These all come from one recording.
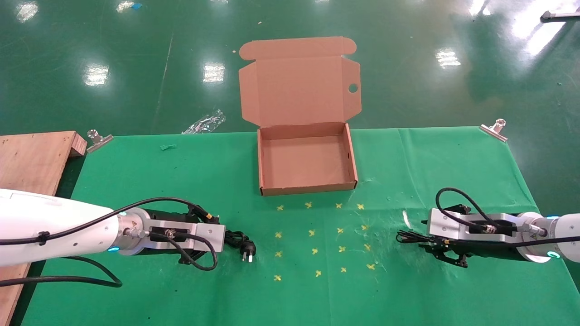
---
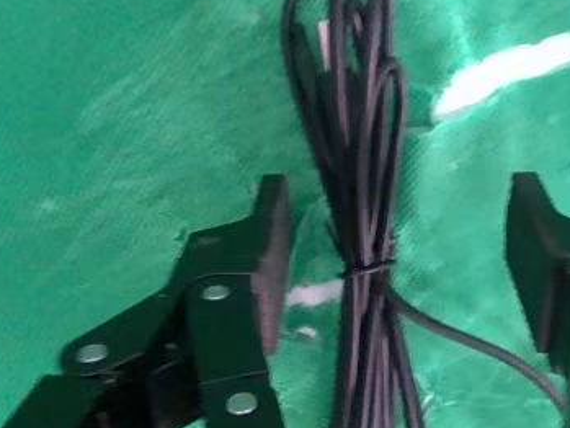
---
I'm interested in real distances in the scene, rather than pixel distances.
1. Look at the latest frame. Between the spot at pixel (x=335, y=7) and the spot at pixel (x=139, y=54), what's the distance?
4.6 cm
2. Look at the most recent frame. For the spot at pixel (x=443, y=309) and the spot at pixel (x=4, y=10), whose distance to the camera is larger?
the spot at pixel (x=443, y=309)
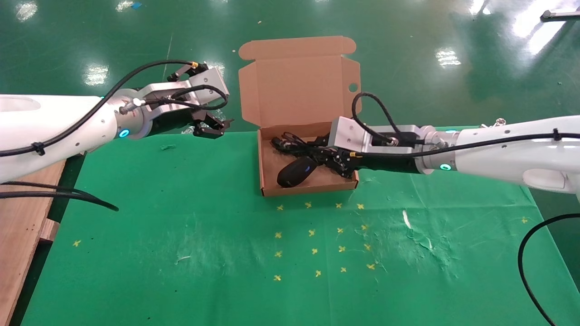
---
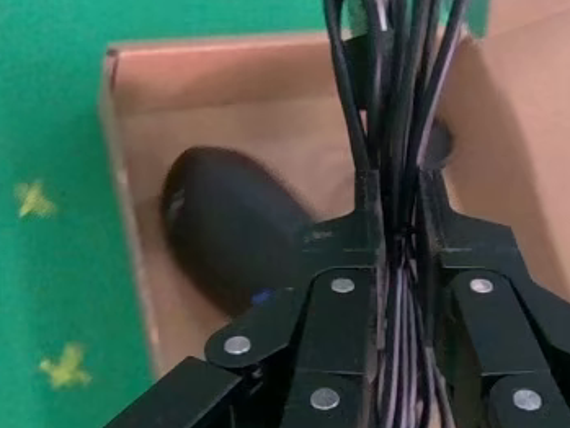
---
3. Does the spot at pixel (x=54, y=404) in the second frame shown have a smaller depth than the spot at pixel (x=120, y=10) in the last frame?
yes
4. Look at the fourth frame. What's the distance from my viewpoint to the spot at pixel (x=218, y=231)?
30.7 cm
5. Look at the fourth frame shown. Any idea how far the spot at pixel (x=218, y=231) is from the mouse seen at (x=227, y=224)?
0.5 cm
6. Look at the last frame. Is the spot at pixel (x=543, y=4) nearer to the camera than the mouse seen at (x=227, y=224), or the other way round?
the mouse seen at (x=227, y=224)
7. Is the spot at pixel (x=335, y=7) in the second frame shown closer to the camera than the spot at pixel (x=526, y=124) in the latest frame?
yes
